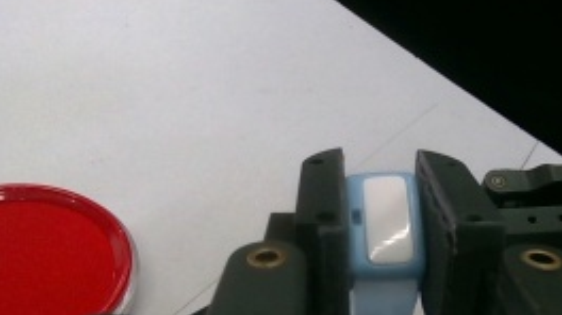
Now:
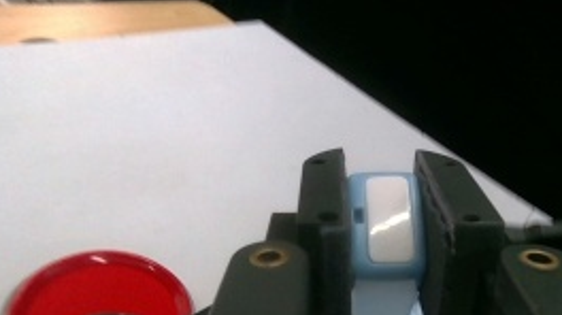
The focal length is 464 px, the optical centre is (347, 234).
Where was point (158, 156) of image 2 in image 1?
[100, 73]
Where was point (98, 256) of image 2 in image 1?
[11, 190]
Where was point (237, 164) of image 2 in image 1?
[198, 86]
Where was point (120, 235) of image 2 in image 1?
[47, 166]
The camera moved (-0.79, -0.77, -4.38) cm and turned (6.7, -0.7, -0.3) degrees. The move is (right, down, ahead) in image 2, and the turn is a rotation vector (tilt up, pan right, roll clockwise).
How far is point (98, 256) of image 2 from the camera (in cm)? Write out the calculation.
In image 1: (11, 190)
Lens distortion: small
Without the rotation = (11, 190) rotated by (-6.7, 0.7, 0.3) degrees = (21, 243)
Shift in x = 21 − 98 = -77 px
Pixels from centre = 21 − 347 = -326 px
Depth = (focal length × move right − pixels from centre × move ahead) ÷ shift = (464 × (-0.79) − (-326) × (-4.38)) ÷ (-77) = (-366.56 − 1427.88) ÷ (-77) = -1794.44 ÷ (-77) = 23.3 cm
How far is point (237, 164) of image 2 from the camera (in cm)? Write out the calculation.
In image 1: (198, 86)
Lens distortion: small
Without the rotation = (198, 86) rotated by (-6.7, 0.7, 0.3) degrees = (209, 144)
Shift in x = 209 − 237 = -28 px
Pixels from centre = 209 − 347 = -138 px
Depth = (focal length × move right − pixels from centre × move ahead) ÷ shift = (464 × (-0.79) − (-138) × (-4.38)) ÷ (-28) = (-366.56 − 604.44) ÷ (-28) = -971 ÷ (-28) = 34.7 cm
